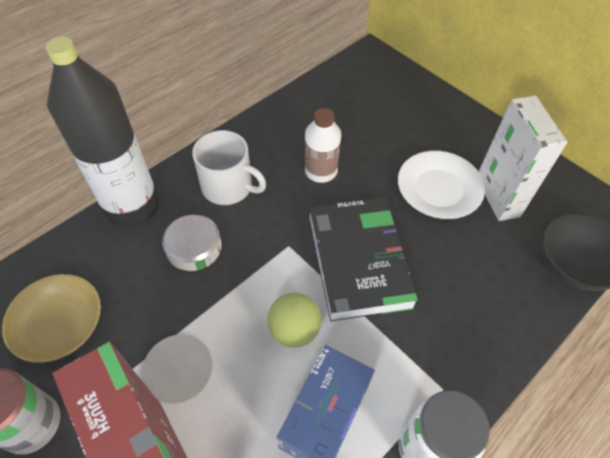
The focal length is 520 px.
**Question:** Looking at this photo, is the mug located at <225, 156> farther from the camera than the jar located at <446, 427>?
**Answer:** yes

**Question:** Check: the book located at <360, 260> nearer than 60 centimetres to camera?
**Answer:** no

**Question:** nearer the camera? the spot at <52, 48> or the can located at <192, 242>
**Answer:** the spot at <52, 48>

**Question:** Camera distance of the spot at <433, 16>? Spell it out.
**Answer:** ninety-six centimetres

**Question:** Tell which is farther away: the spot at <319, 136> or the spot at <333, 376>.
**Answer:** the spot at <319, 136>

